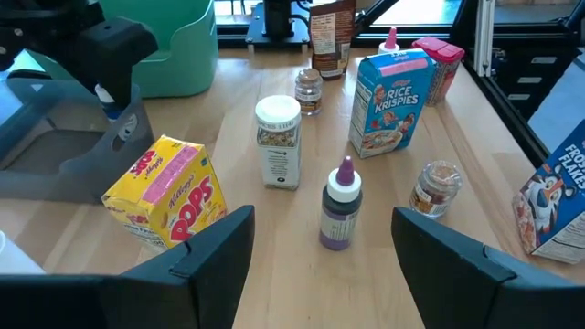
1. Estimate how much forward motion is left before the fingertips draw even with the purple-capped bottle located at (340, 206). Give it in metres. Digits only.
0.130
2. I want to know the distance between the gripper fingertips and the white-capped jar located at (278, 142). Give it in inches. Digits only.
7.9
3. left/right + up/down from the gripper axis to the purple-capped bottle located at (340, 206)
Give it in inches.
right 1.1, down 2.4
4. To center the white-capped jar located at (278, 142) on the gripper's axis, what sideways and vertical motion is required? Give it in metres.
left 0.028, down 0.023
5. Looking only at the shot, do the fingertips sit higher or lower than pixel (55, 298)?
higher
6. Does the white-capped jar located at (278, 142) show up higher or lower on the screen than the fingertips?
higher
